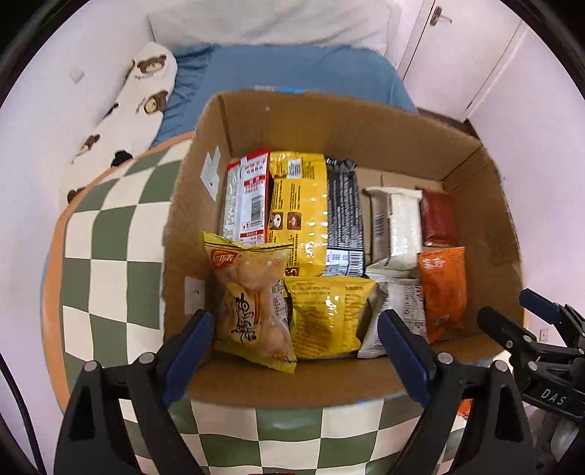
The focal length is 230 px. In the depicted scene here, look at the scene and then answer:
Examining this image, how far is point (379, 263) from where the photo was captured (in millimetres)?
223

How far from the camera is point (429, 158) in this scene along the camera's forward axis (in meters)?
0.247

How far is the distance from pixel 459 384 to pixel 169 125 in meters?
1.126

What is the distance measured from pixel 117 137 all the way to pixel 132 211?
2.667ft

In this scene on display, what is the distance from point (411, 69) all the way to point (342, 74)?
2.969 feet

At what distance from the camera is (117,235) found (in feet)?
0.715

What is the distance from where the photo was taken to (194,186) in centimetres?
16.4

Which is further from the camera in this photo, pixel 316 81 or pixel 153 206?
pixel 316 81

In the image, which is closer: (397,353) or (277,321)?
(397,353)

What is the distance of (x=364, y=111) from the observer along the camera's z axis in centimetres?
19.0

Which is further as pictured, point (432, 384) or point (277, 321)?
point (277, 321)

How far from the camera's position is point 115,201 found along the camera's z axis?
23.7 cm

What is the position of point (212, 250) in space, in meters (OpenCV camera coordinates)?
(-0.067, 0.002, 0.181)

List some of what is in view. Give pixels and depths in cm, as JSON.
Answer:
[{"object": "red-white pack", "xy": [248, 197], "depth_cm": 22.6}, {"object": "orange pack", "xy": [442, 288], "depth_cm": 20.6}, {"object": "black pack", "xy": [343, 219], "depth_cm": 23.2}, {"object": "yellow pack", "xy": [300, 212], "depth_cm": 22.2}, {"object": "blue bed", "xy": [285, 73], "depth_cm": 87.0}, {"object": "green-and-white checkered table", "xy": [109, 249], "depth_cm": 21.3}]

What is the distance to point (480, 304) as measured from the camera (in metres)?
0.212

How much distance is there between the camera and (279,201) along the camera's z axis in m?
0.224

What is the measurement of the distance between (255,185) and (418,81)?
1.964 m

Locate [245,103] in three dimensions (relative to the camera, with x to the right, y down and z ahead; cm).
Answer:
(-4.6, -13.9, 18.4)
